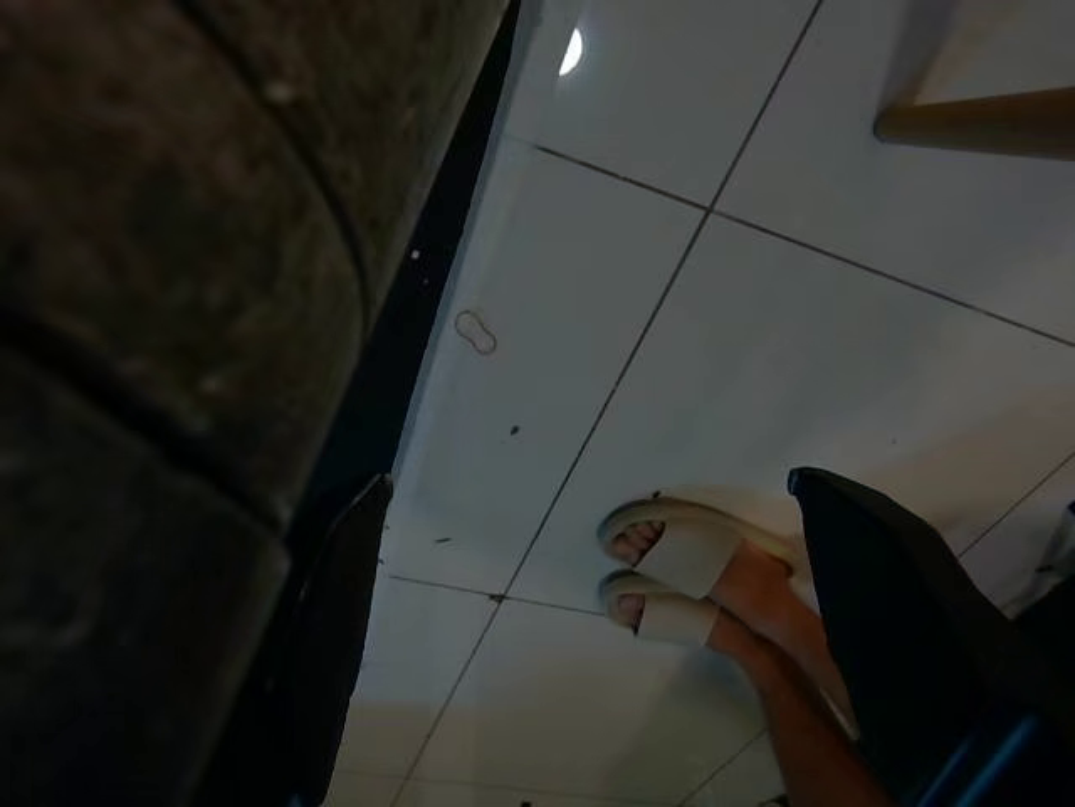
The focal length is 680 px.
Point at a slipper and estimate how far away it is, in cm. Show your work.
Position in the image: (699, 538)
Edges: (681, 590), (716, 510)
Size in pixels = sqrt((716 - 681)**2 + (590 - 510)**2) = 87 px
Physical size ~ 10.4 cm
Depth = focal length * physical size / size in pixels = 680 * 10.4 / 87 = 81.3 cm
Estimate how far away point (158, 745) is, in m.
0.065
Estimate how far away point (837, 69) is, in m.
0.509
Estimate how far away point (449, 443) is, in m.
0.706
